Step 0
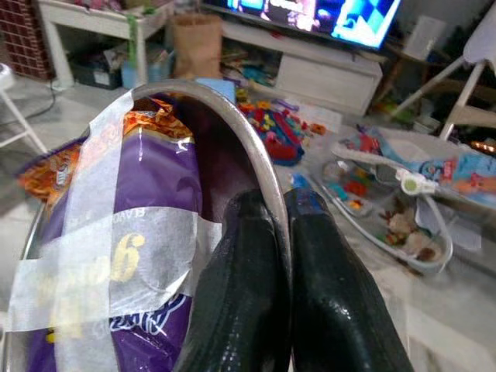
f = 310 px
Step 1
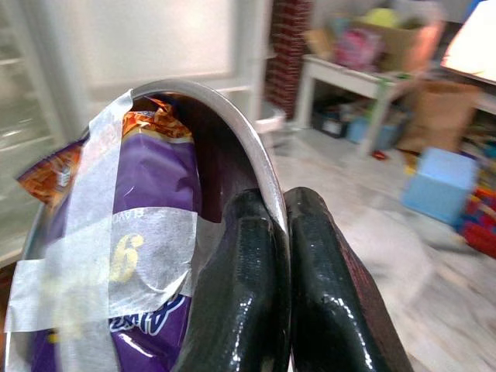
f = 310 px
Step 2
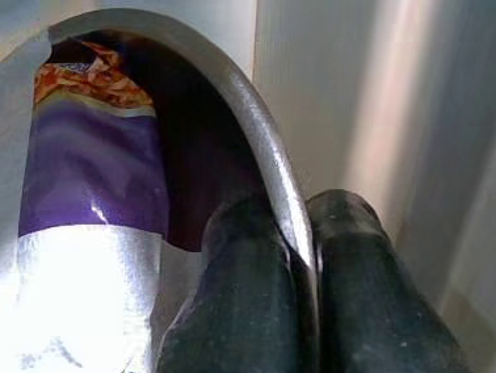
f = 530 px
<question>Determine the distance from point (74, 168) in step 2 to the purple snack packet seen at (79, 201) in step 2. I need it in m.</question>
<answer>0.008 m</answer>
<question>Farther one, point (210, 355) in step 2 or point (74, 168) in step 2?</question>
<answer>point (74, 168) in step 2</answer>
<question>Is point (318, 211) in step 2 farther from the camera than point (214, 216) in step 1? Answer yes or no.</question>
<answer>no</answer>
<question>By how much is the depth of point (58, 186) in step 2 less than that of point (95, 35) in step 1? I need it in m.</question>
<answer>0.425 m</answer>
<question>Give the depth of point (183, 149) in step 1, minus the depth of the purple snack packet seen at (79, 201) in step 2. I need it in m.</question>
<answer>0.025 m</answer>
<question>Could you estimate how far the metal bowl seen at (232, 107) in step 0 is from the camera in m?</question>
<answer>0.099 m</answer>
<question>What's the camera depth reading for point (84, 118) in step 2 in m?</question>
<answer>0.119 m</answer>
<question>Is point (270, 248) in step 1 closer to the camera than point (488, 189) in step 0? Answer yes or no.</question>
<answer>yes</answer>
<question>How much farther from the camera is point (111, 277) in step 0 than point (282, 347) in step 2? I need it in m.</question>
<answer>0.041 m</answer>
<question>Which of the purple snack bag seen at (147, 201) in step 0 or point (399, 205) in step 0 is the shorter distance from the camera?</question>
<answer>the purple snack bag seen at (147, 201) in step 0</answer>
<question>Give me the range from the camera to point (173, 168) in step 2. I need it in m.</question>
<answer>0.123 m</answer>
